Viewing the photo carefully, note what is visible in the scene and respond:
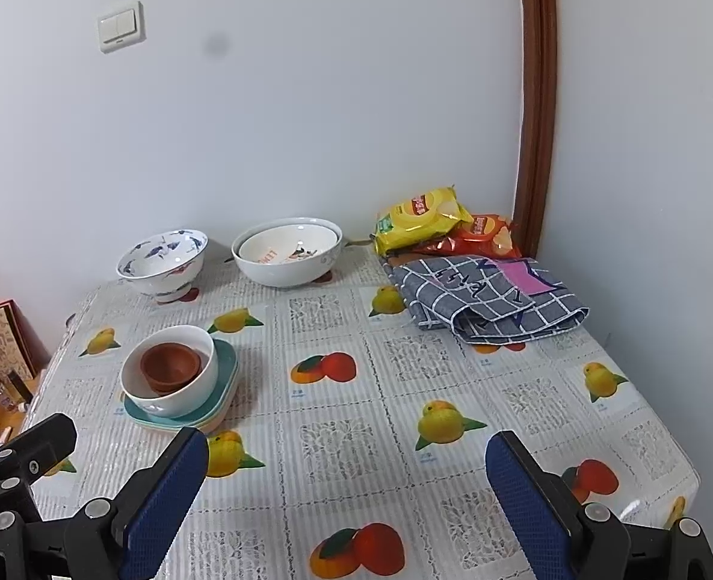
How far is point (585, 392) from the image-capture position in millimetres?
407

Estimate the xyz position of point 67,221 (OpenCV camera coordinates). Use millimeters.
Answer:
(-615, -167, 612)

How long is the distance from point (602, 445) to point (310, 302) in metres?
0.461

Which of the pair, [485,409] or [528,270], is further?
[528,270]

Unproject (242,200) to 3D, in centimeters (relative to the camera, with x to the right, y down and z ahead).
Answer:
(-22.3, -17.9, 69.5)

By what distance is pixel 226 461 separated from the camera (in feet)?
1.135

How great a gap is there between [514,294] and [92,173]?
0.813m

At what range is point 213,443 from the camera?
14.39 inches

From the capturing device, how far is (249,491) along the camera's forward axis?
315mm

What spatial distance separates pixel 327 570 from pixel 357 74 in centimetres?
74.3

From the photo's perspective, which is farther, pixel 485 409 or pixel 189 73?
pixel 189 73

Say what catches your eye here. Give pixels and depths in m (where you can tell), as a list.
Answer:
- blue-patterned bowl [162,262]
- folded checked cloth [491,300]: 0.536 m
- larger white bowl [288,259]

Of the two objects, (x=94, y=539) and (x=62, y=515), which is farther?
(x=62, y=515)

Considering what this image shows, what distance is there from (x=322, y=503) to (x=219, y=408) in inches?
5.97

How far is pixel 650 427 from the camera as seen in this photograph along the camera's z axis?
341 millimetres

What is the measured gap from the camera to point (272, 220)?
0.722 meters

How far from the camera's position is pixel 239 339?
513mm

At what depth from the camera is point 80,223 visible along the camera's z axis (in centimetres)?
62.3
